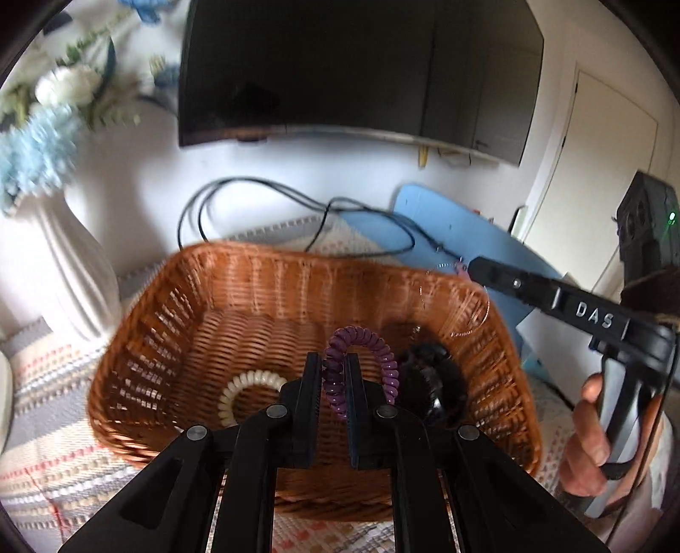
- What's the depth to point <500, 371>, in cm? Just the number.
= 16.9
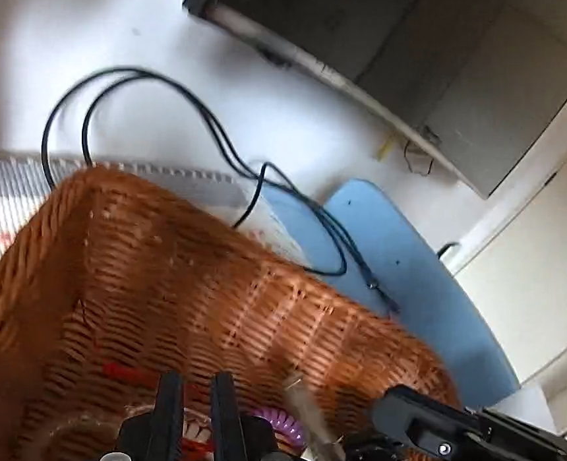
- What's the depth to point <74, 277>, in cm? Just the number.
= 17.8
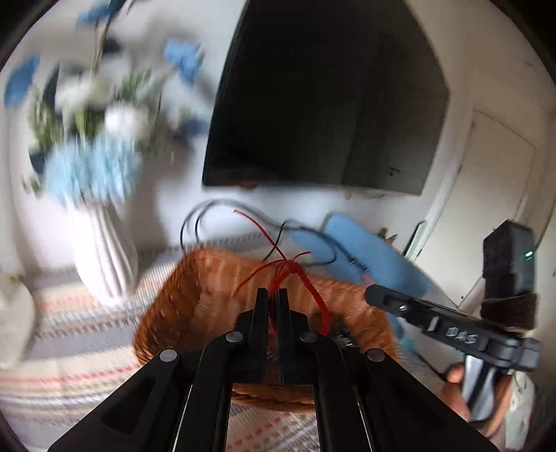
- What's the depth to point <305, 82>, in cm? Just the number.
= 22.8
